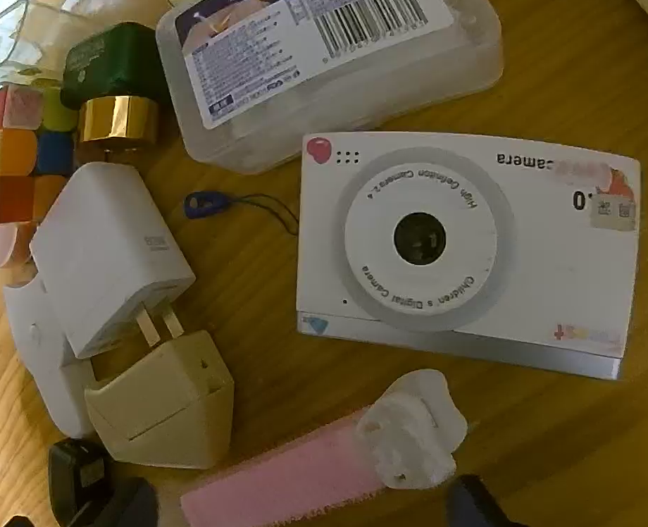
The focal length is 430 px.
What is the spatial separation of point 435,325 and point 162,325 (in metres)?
0.10

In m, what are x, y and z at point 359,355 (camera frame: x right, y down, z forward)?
(0.011, 0.029, 0.134)

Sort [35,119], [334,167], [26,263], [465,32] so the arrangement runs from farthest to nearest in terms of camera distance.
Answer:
[26,263] → [35,119] → [334,167] → [465,32]

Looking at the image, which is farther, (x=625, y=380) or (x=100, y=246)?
(x=100, y=246)

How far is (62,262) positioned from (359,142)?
0.12 m

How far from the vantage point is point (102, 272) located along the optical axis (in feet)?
0.44

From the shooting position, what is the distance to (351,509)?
0.14 meters

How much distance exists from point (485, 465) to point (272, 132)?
0.383 feet

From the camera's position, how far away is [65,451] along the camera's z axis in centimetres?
17.0

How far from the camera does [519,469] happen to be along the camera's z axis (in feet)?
0.38

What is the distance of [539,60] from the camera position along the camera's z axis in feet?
0.36

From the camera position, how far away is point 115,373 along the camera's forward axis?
0.580ft

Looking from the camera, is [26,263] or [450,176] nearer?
[450,176]

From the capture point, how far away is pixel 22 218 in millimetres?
137

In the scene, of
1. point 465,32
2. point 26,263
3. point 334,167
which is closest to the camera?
point 465,32

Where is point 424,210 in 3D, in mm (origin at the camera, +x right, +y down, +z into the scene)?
(24, -13, 101)

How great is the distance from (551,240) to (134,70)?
131mm

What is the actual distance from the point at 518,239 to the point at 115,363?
0.17 metres

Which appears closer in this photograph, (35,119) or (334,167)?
(334,167)

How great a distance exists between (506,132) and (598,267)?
0.05 metres

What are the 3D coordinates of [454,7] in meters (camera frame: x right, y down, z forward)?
(0.031, -0.063, 0.087)

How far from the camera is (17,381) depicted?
8.49 inches

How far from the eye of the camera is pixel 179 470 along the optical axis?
16.5 cm
